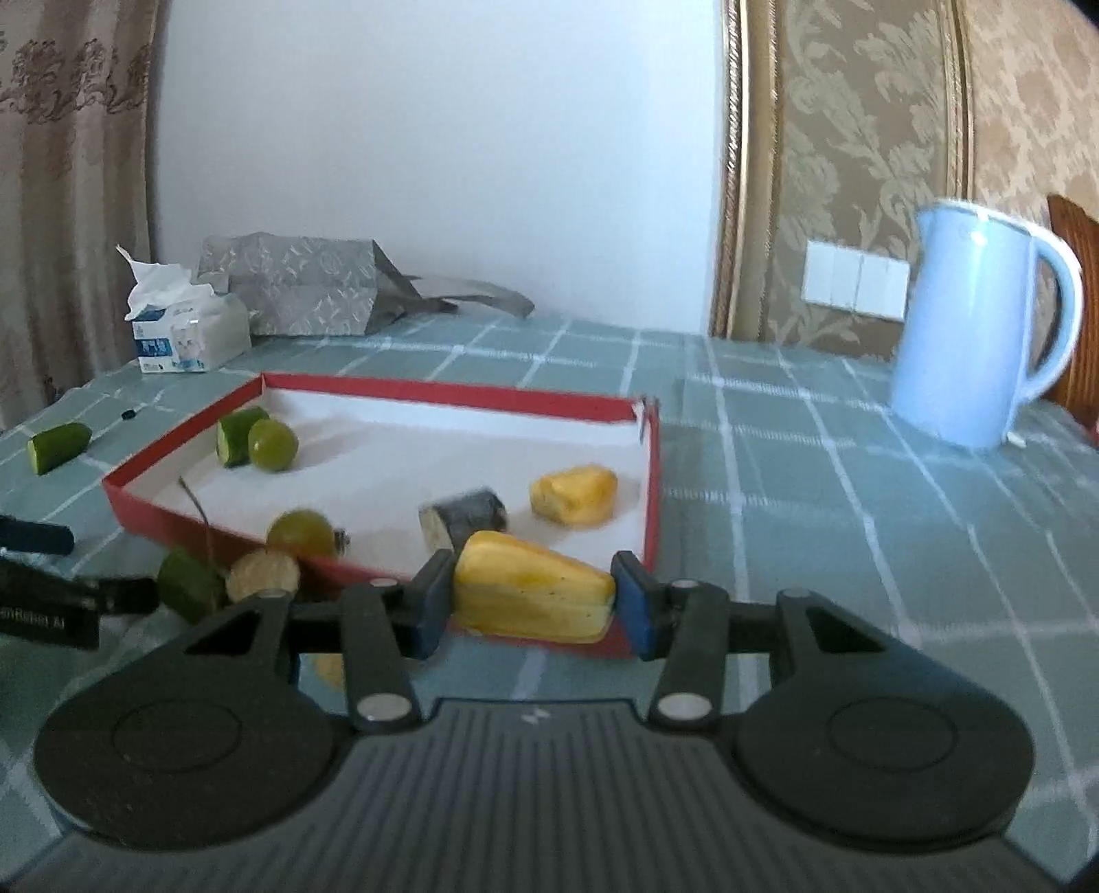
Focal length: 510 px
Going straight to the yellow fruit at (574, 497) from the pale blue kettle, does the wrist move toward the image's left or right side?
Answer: left
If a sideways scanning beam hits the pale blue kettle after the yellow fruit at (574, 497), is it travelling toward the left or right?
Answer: right
